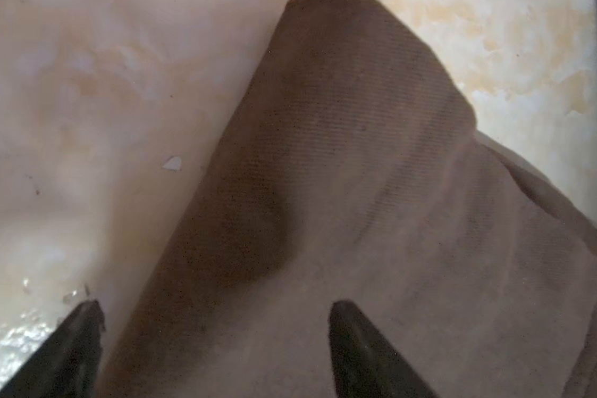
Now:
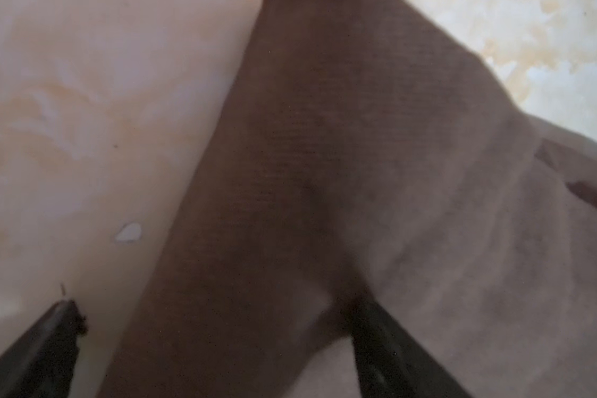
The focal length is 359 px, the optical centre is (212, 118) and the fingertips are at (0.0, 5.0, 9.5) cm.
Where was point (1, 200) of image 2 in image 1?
[90, 121]
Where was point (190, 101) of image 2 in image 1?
[225, 72]
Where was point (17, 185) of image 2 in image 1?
[102, 113]
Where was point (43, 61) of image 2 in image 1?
[131, 27]
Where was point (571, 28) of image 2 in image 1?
[506, 65]
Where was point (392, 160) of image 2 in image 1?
[375, 105]
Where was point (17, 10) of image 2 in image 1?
out of view
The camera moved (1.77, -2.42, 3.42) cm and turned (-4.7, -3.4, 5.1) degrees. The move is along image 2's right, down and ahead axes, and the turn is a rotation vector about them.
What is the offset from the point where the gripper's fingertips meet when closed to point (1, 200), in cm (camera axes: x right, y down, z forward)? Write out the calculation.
Same point in image 1: (90, 121)
Lens distortion: small
Corrected for the turn = (90, 121) rotated by (4.7, 3.4, -5.1) degrees = (113, 101)
Disparity in x = 113 - 1 = 112 px
Pixels from centre = 113 - 212 = -99 px
Depth = (focal length * move right - pixels from centre * move ahead) / disparity = (359 * 1.77 - (-99) * 3.42) / 112 = (635.43 - (-338.58)) / 112 = 974.01 / 112 = 8.7 cm
Right of the camera = (x - centre x) * depth / focal length = (1 - 212) * 8.7 / 359 = -5.1 cm
Down from the camera = (y - centre y) * depth / focal length = (200 - 118) * 8.7 / 359 = 2.0 cm
Offset = (right, down, depth) - fingertips = (-5.1, 2.0, 8.7) - (0.0, 5.0, 9.5) = (-5.1, -3.0, -0.8) cm
Between the fingers? no
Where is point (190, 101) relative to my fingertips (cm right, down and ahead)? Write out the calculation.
Same point in image 1: (225, 72)
Lens distortion: small
Corrected for the turn = (225, 72) rotated by (4.7, 3.4, -5.1) degrees = (241, 40)
Disparity in y = 40 - 101 = -61 px
Pixels from centre = 40 - 118 = -78 px
Depth = (focal length * move down - pixels from centre * move ahead) / disparity = (359 * (-2.42) - (-78) * 3.42) / (-61) = (-868.78 - (-266.76)) / (-61) = -602.02 / (-61) = 9.9 cm
Right of the camera = (x - centre x) * depth / focal length = (190 - 212) * 9.9 / 359 = -0.6 cm
Down from the camera = (y - centre y) * depth / focal length = (101 - 118) * 9.9 / 359 = -0.5 cm
Offset = (right, down, depth) - fingertips = (-0.6, -0.5, 9.9) - (0.0, 5.0, 9.5) = (-0.6, -5.5, 0.4) cm
Between the fingers? no
